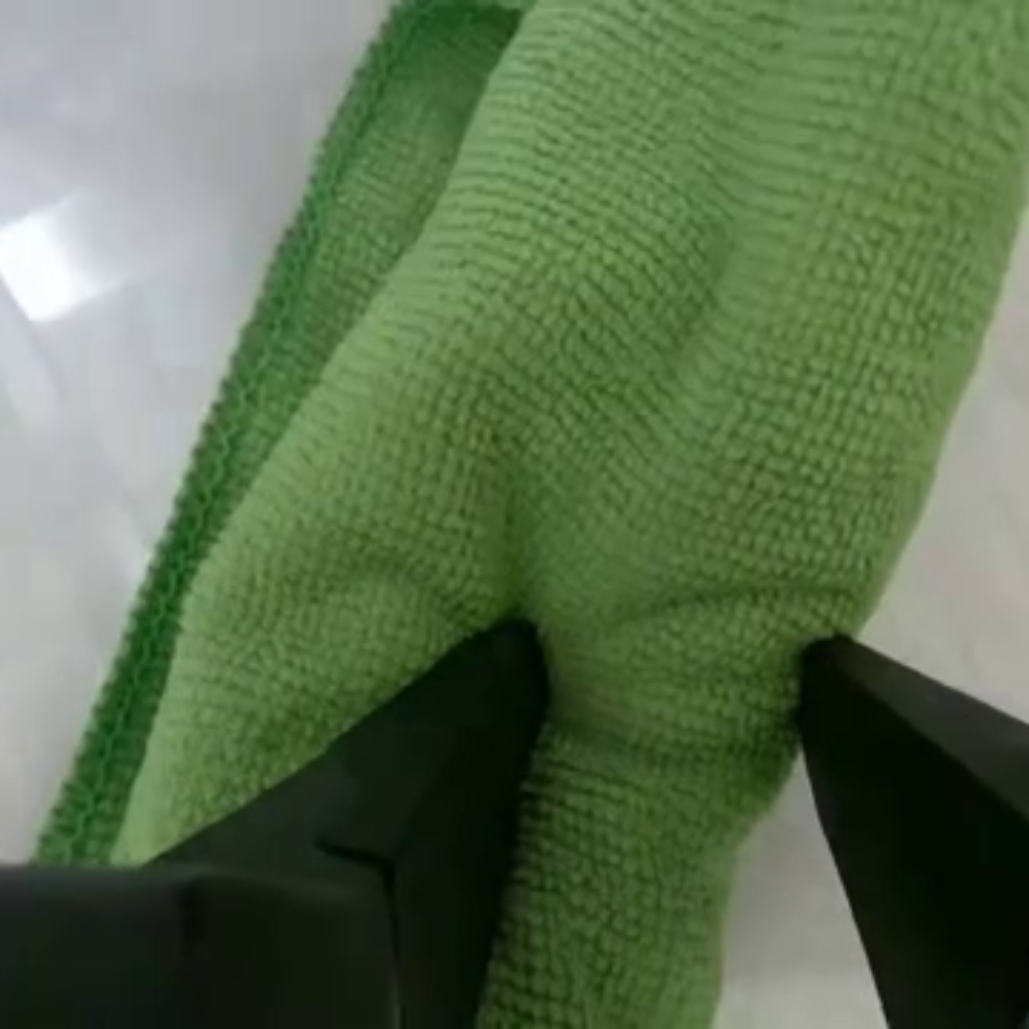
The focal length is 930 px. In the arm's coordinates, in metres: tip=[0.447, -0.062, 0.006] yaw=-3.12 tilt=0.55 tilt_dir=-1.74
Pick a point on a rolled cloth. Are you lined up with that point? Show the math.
Rolled cloth: pixel (670, 613)
Spot straight below the gripper: (670, 686)
Offset right in the image: about -0.003 m
Offset up in the image: about 0.008 m
Image right, in the arm's axes = (cos(yaw), sin(yaw)) = (cos(-3.12), sin(-3.12)) = (-1.000, -0.022)
Image up, in the arm's axes = (-sin(yaw), cos(yaw)) = (0.022, -1.000)
Move = offset right * image right + offset up * image up = -0.003 * (-1.000, -0.022) + 0.008 * (0.022, -1.000) = (0.003, -0.008) m
New position = tip + move = (0.447, -0.062) + (0.003, -0.008) = (0.450, -0.070) m
Length of the move = sqrt(0.003^2 + (-0.008)^2) = 0.009 m
Lined up (within 0.02 m)? 0.009 < 0.02, so yes
